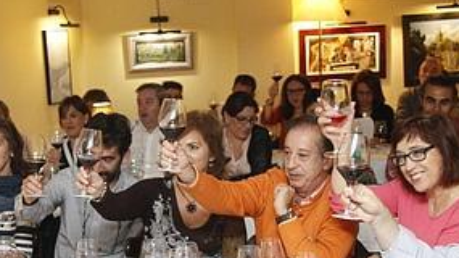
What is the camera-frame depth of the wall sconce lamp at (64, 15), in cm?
869.1
